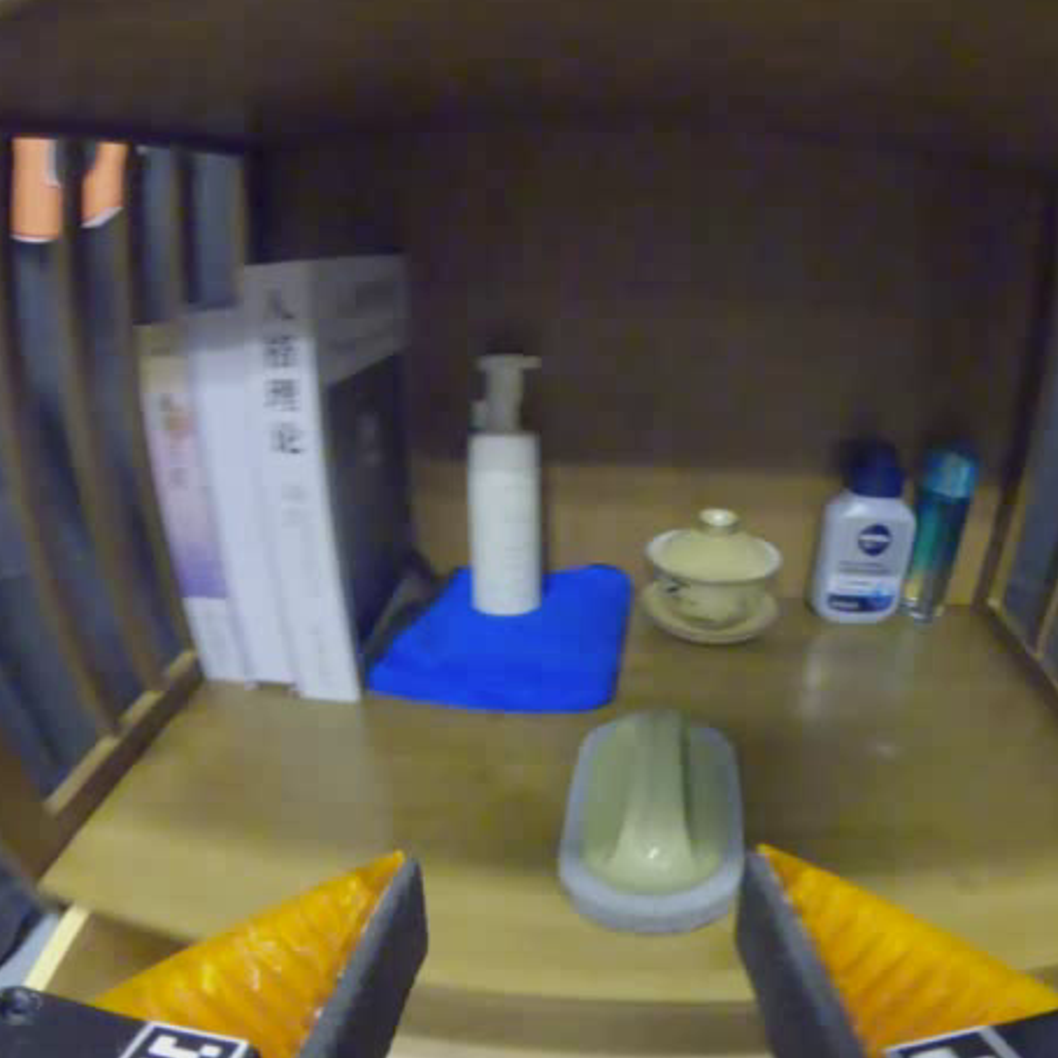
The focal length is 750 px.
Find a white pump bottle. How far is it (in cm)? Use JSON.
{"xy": [501, 452], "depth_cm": 44.3}
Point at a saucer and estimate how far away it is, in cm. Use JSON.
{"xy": [749, 626], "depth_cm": 46.2}
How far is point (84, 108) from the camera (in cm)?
19.8
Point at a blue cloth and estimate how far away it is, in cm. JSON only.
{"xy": [533, 661], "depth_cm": 41.0}
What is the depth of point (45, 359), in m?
0.259
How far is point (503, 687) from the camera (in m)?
0.399
